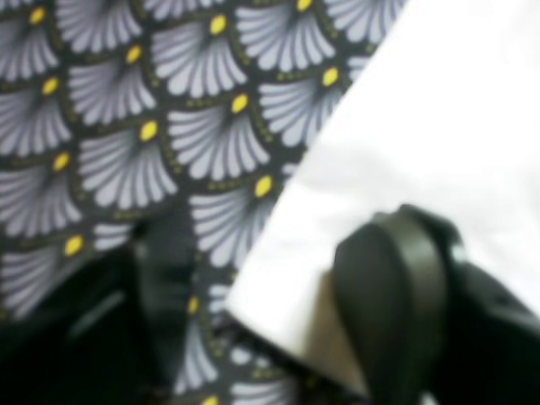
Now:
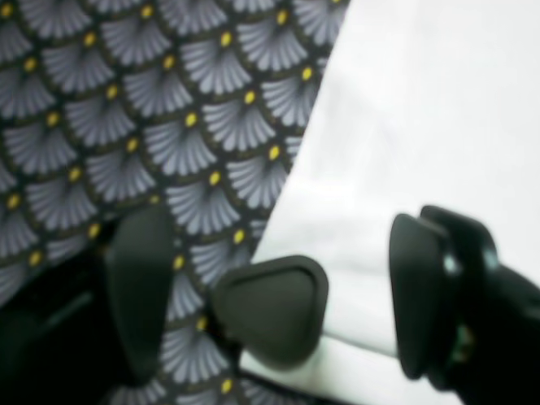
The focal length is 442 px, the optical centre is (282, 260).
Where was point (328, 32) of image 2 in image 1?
out of view
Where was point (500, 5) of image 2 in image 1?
out of view
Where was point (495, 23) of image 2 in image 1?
out of view
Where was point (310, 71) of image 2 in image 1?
out of view
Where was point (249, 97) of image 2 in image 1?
out of view
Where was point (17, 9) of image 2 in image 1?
out of view
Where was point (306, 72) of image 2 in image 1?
out of view
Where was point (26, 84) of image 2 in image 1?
out of view
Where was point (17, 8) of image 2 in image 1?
out of view
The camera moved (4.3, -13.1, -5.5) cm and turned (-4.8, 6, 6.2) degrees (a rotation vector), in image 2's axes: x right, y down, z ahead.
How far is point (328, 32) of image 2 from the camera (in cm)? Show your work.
Same point in image 1: out of view, so can't triangulate
Depth by eye ~ 19.9 cm
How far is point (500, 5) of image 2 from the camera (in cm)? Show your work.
Same point in image 1: out of view, so can't triangulate
Depth by eye ~ 20.1 cm
